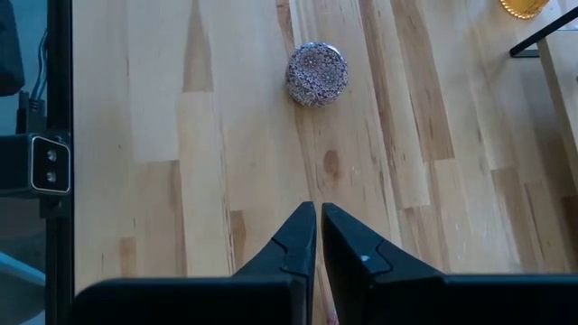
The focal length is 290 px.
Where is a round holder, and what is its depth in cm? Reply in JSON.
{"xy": [316, 73], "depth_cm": 29.0}
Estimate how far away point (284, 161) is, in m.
0.310
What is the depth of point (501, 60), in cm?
38.5
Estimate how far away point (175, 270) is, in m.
0.275
